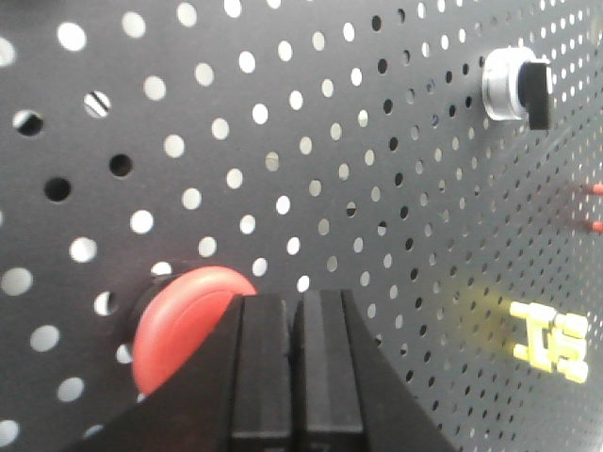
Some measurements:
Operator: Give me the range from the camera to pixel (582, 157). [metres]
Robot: 0.362 metres
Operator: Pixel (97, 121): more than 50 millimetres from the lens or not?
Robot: Yes
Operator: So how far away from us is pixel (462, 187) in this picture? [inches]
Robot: 9.6 inches
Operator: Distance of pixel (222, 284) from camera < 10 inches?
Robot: Yes
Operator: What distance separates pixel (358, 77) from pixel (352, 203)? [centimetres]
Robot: 5.0 centimetres
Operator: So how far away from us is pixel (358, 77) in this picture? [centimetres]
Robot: 18.0 centimetres
